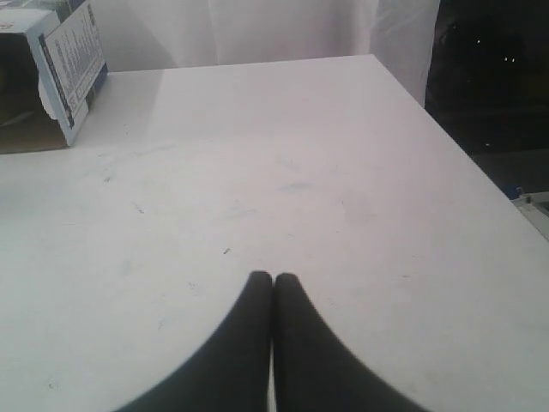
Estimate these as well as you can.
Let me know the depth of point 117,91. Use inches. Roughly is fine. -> 25in.
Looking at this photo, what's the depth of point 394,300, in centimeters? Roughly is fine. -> 29cm.
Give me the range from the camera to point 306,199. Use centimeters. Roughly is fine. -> 38cm.
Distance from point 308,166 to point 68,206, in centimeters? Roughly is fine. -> 23cm.
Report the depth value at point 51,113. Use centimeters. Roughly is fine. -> 46cm.
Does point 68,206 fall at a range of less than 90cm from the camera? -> Yes.
